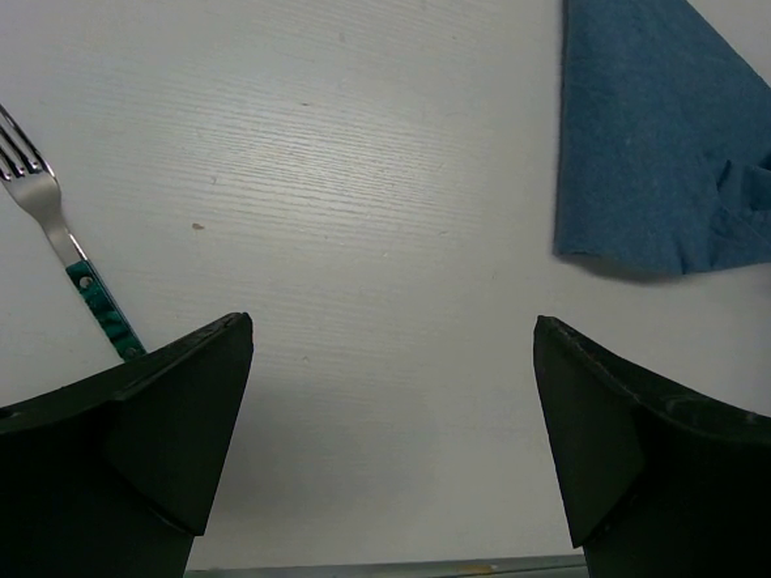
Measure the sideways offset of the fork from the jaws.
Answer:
Left by 20.8 centimetres
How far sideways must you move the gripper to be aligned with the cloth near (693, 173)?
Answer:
Right by 23.5 centimetres
